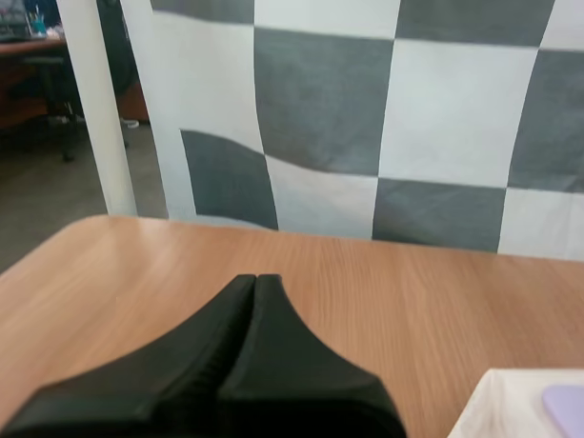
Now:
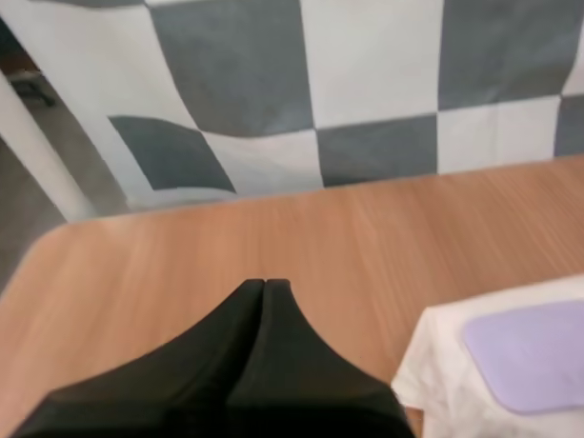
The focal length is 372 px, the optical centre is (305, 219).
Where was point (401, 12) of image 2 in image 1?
[487, 82]
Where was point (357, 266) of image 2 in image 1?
[401, 320]
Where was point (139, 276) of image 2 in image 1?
[161, 275]
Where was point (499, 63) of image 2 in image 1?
[579, 151]
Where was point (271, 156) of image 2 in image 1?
[327, 195]
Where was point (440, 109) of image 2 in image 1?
[510, 185]
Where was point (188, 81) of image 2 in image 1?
[268, 103]
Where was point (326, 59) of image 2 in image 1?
[404, 111]
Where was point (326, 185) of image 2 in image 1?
[374, 238]
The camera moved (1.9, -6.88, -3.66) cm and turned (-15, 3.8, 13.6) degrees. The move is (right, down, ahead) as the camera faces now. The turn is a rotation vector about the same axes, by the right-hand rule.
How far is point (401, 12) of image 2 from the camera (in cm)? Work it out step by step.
Same point in image 1: (487, 82)
Lens distortion: small
Without the rotation = (487, 82) rotated by (15, -3.8, -13.6) degrees = (430, -81)
Parallax in y = -81 - 12 = -93 px
Pixels from centre = -81 - 219 = -300 px
Depth = (focal length * move down - pixels from centre * move ahead) / parallax = (372 * (-6.88) - (-300) * (-3.66)) / (-93) = (-2559.36 - 1098) / (-93) = -3657.36 / (-93) = 39.3 cm
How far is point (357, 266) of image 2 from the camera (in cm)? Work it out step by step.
Same point in image 1: (401, 320)
Lens distortion: small
Without the rotation = (401, 320) rotated by (15, -3.8, -13.6) degrees = (382, 199)
Parallax in y = 199 - 266 = -67 px
Pixels from centre = 199 - 219 = -20 px
Depth = (focal length * move down - pixels from centre * move ahead) / parallax = (372 * (-6.88) - (-20) * (-3.66)) / (-67) = (-2559.36 - 73.2) / (-67) = -2632.56 / (-67) = 39.3 cm
